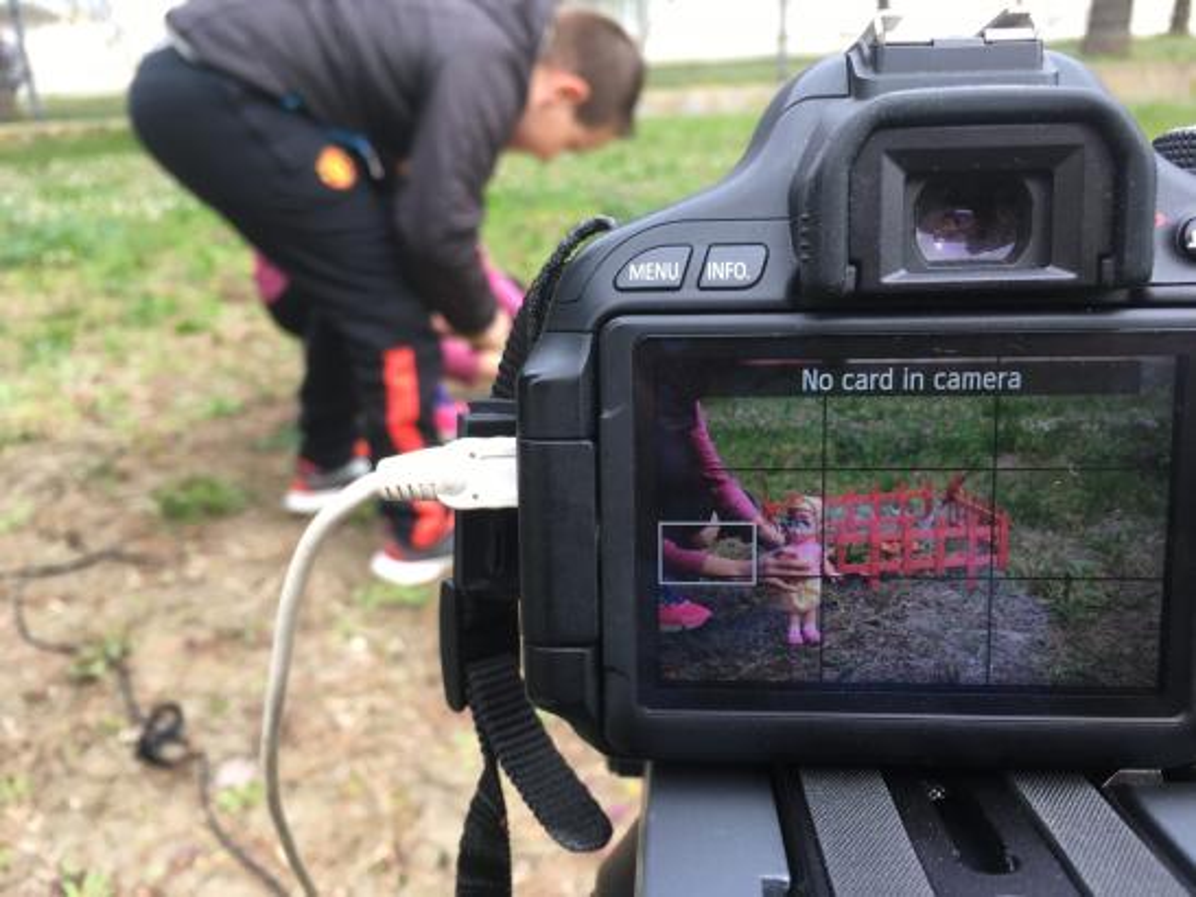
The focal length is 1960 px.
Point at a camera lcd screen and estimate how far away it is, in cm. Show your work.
Location: (908, 517)
Endpoints: (641, 513), (1170, 521)
Size in the image = sqrt((1170 - 641)^2 + (521 - 513)^2) = 529 px
True size: about 6.8 cm
Depth = focal length * true size / size in the image = 1960 * 6.8 / 529 = 25.2 cm
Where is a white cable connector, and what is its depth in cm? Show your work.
Location: (453, 475)
Endpoints: (377, 478), (517, 471)
Size in the image = sqrt((517 - 377)^2 + (478 - 471)^2) = 140 px
True size: about 1.9 cm
Depth = focal length * true size / size in the image = 1960 * 1.9 / 140 = 26.6 cm
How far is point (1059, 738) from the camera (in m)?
0.255
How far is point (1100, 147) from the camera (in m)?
0.236
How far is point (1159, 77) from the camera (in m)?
0.359
